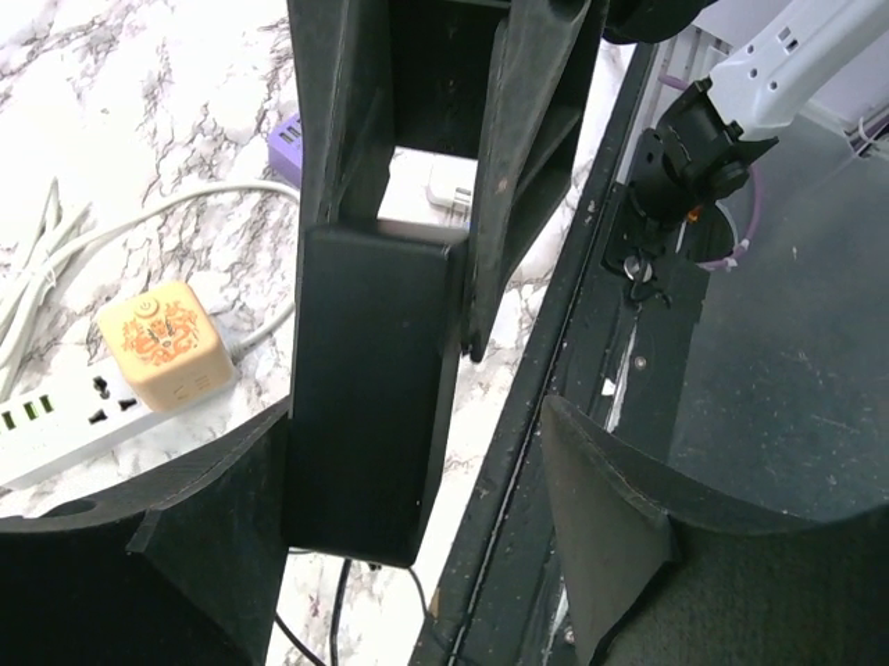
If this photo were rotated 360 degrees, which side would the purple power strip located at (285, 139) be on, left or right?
left
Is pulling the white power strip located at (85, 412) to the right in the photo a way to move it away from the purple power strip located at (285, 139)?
no
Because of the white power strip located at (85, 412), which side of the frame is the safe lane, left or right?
right
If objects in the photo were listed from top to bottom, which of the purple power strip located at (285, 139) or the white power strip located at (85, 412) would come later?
the white power strip
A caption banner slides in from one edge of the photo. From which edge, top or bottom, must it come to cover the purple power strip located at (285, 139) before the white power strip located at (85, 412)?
top
